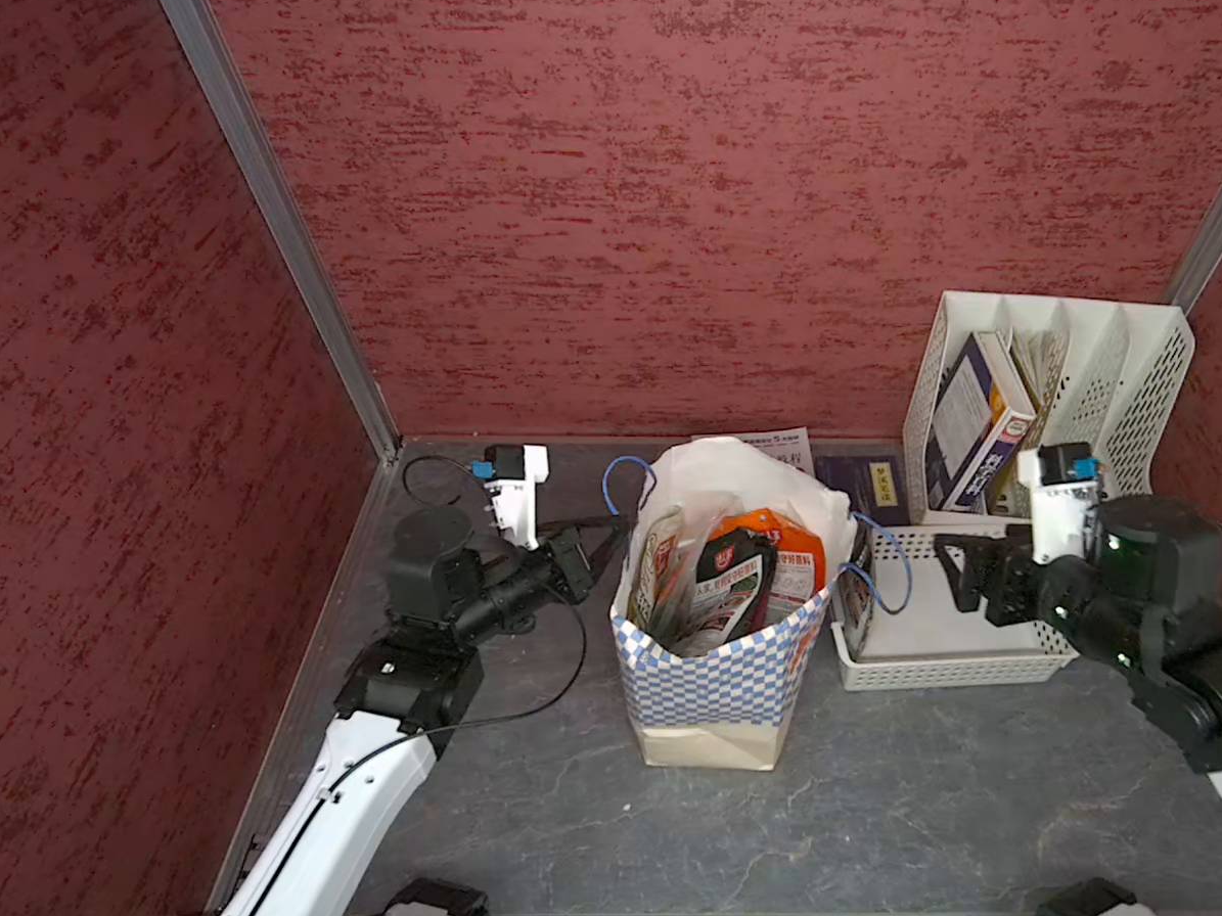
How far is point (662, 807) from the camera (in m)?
0.860
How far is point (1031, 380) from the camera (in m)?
0.988
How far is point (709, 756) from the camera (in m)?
0.858
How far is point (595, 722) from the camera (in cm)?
92.5
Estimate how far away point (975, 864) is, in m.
0.825
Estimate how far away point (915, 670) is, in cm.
92.2
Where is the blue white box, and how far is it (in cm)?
(984, 410), 98.6 cm
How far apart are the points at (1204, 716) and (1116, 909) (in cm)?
32.6
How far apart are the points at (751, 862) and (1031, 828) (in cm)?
32.6
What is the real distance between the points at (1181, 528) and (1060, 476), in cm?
11.0
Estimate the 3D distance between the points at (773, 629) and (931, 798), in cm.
34.5
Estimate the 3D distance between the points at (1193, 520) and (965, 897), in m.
0.538
